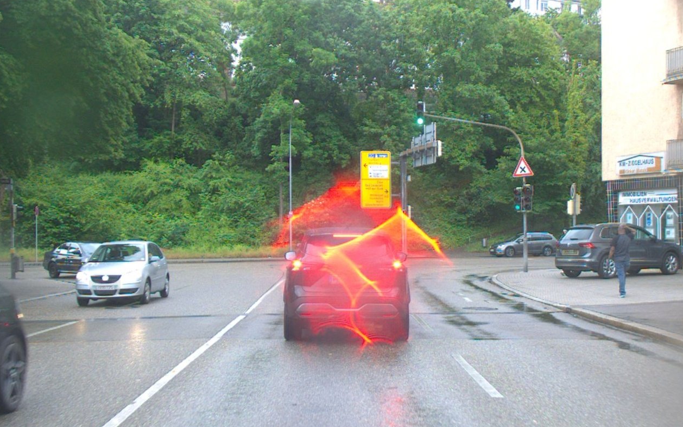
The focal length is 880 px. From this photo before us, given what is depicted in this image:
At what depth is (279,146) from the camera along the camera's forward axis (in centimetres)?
5984

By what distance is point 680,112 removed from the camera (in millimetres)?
29304

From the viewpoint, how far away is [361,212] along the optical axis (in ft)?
210

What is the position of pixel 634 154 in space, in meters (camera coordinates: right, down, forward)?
(10.59, -2.05, 31.51)

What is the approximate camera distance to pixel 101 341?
13049 mm

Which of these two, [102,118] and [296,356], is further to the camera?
[102,118]

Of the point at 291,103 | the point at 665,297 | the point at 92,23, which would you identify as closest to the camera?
the point at 665,297

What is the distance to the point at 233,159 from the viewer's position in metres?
63.9

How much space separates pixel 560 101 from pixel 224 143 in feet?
90.0

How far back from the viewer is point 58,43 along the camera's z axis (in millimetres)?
23319

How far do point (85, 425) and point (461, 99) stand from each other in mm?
61335

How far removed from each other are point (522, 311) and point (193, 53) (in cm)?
5504

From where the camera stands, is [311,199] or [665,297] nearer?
[665,297]

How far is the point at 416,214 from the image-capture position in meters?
63.8

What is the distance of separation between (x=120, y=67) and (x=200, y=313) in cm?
991

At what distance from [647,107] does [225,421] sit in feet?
88.4

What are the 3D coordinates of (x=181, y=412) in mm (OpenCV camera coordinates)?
(-1380, 1631, 7543)

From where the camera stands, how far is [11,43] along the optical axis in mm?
28048

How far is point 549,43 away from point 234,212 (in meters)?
28.2

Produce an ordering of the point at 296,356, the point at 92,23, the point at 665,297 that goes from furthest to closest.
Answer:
1. the point at 92,23
2. the point at 665,297
3. the point at 296,356

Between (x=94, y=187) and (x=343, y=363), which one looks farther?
(x=94, y=187)

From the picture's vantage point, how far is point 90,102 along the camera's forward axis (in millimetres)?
26943

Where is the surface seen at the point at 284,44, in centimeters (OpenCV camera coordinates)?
(-382, -1079, 5898)
